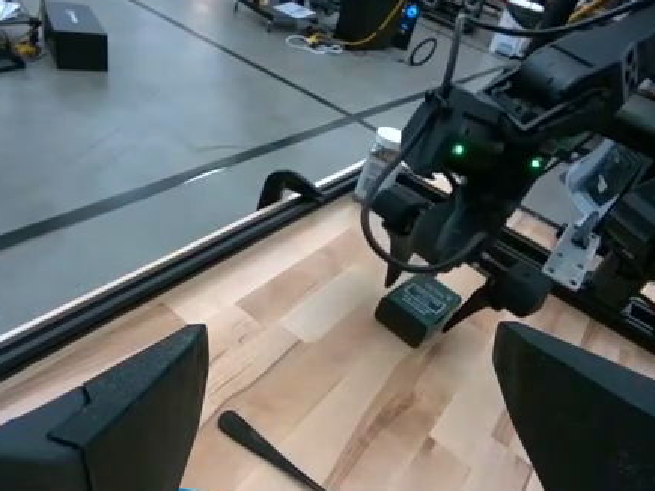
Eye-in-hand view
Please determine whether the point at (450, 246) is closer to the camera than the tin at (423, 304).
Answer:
yes
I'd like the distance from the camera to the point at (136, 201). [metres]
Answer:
1.994
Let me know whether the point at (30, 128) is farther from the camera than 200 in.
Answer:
no
